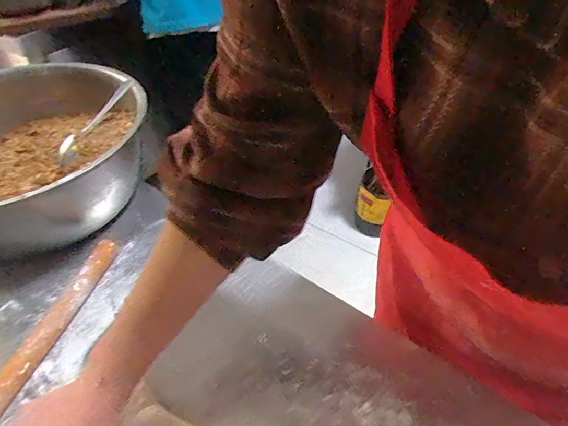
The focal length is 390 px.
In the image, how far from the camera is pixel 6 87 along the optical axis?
0.63 m

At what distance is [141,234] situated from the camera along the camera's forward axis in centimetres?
55.0

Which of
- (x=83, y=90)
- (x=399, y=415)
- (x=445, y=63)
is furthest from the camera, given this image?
(x=83, y=90)

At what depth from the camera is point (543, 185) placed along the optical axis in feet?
0.52

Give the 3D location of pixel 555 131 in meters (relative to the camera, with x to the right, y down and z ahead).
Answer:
(0.105, -0.031, 0.150)

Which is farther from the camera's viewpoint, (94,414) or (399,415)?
(399,415)

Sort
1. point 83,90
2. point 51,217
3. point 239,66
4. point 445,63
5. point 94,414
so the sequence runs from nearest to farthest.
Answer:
point 445,63, point 239,66, point 94,414, point 51,217, point 83,90

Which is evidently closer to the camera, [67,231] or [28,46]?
[67,231]

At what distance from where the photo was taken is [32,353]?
1.316 feet

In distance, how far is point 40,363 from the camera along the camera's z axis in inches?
16.13

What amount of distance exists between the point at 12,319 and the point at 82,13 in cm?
96.7

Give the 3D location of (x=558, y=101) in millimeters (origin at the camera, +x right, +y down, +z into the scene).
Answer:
(103, -42, 145)

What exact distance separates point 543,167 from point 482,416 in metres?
0.33

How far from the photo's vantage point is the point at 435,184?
0.608 ft

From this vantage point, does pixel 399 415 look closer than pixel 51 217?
Yes

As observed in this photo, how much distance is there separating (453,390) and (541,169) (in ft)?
1.07

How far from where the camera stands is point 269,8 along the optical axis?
0.19 metres

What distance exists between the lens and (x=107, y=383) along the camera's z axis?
11.62 inches

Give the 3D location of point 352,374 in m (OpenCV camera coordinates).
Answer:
(0.072, 0.170, 0.410)

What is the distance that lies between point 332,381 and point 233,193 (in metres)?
0.24

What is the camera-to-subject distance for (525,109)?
15.3 centimetres

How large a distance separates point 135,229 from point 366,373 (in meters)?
0.36

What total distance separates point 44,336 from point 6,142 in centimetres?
31.1
